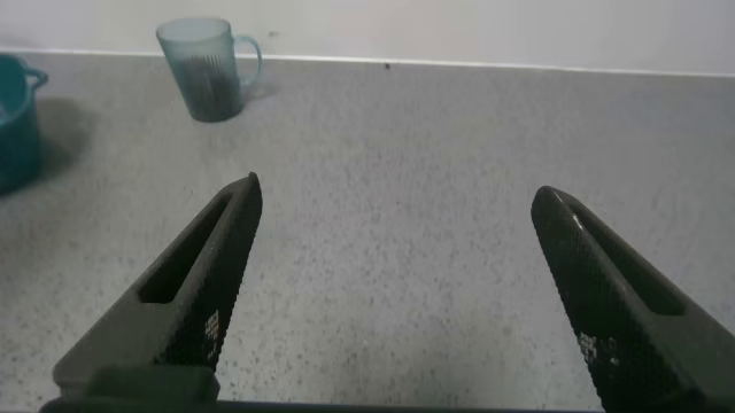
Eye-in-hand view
Operator: How far does pixel [541, 255] lie from the point of view of this shot? Answer in cm. A rough figure will do. Don't use digits.
Robot: Thirty-five centimetres.
Operator: At what distance from the camera does pixel [634, 369] appear? Answer in cm. A rough figure will do. Don't use digits.
Robot: Eight centimetres.
Operator: Pixel [478, 23] to pixel [345, 87], how far? Answer in cm. A rough figure will do. Don't use digits.
Robot: Twenty-four centimetres.
Operator: Find which of pixel [177, 196] and pixel [80, 61] lies farther from the camera.
Robot: Pixel [80, 61].
